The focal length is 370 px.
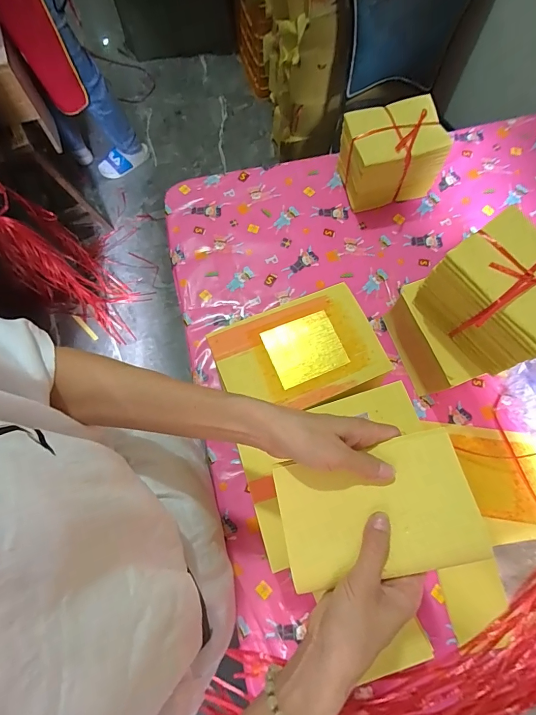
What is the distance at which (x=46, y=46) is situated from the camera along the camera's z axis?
1.191 meters

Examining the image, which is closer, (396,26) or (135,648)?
(135,648)

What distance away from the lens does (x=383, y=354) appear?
21.34 inches

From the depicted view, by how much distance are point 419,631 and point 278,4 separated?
1.773m

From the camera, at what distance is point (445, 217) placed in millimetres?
747

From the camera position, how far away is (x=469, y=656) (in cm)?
52.7

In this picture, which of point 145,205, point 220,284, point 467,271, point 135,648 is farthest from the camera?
point 145,205

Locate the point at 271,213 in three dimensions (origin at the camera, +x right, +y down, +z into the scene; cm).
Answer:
(0.7, -28.7, 74.9)

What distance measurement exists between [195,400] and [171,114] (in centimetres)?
188.0

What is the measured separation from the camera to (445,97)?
4.234 ft

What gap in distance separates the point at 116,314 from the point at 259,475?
1.235 metres

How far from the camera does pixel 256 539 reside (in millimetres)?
575

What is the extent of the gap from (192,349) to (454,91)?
1323 millimetres

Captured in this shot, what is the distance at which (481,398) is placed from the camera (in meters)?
0.647

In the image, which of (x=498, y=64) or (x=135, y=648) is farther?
(x=498, y=64)

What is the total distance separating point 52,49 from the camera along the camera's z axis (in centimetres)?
120.0

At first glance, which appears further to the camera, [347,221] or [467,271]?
[347,221]

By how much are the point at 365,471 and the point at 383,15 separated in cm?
129.2

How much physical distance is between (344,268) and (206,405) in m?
0.485

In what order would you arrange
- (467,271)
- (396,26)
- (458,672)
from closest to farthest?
(467,271) < (458,672) < (396,26)

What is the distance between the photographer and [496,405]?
2.103 feet

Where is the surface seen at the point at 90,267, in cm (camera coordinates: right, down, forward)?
(-69.3, -35.0, 146.0)

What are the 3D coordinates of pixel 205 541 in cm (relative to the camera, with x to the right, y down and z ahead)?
(-7.1, 21.1, 42.9)
